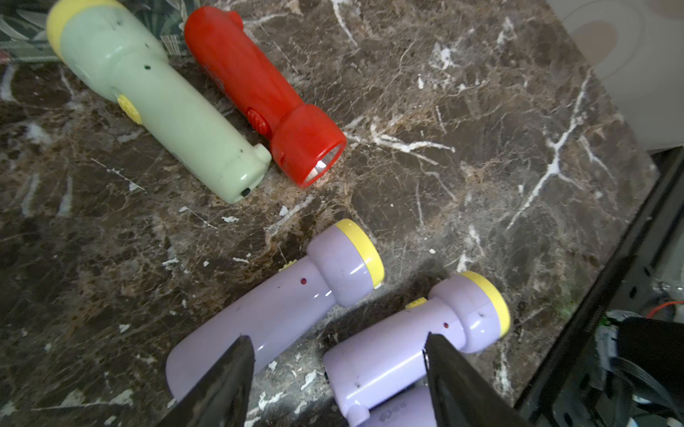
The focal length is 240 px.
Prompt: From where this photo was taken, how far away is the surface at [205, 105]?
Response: Approximately 140 mm.

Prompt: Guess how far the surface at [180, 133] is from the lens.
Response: Approximately 133 mm.

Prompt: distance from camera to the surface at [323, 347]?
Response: Approximately 164 mm.

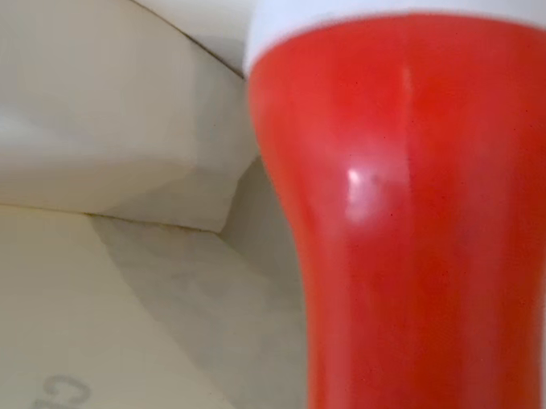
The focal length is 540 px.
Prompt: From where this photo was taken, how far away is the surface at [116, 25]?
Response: Approximately 200 mm.

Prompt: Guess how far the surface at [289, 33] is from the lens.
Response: Approximately 64 mm.

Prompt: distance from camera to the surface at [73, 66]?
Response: Approximately 184 mm.

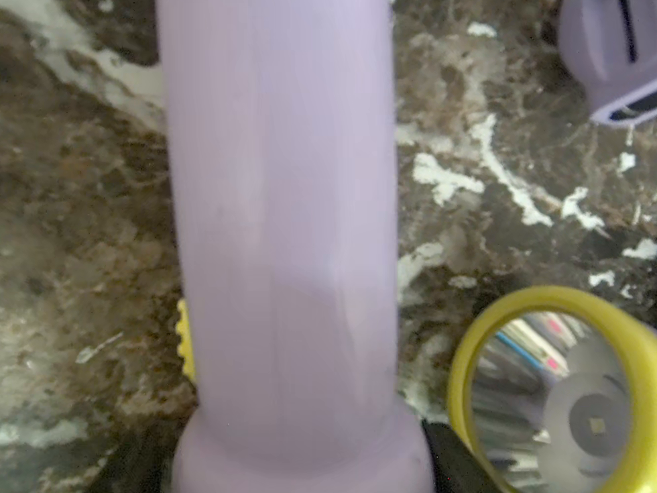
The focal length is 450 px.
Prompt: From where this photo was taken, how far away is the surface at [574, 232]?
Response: Approximately 127 mm.

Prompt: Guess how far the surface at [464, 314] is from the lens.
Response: Approximately 120 mm.

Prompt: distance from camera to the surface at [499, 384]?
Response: Approximately 104 mm.

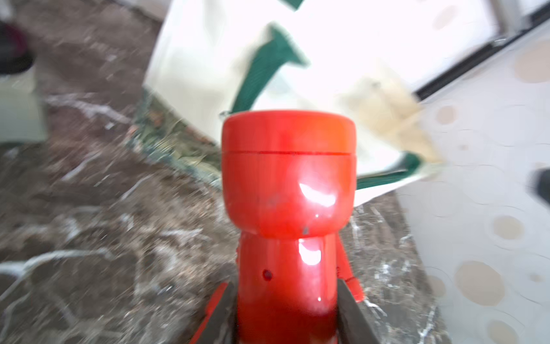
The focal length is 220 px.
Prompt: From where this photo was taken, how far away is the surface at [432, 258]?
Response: Approximately 665 mm.

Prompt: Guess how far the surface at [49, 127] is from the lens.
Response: Approximately 241 mm.

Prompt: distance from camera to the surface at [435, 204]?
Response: Approximately 671 mm.

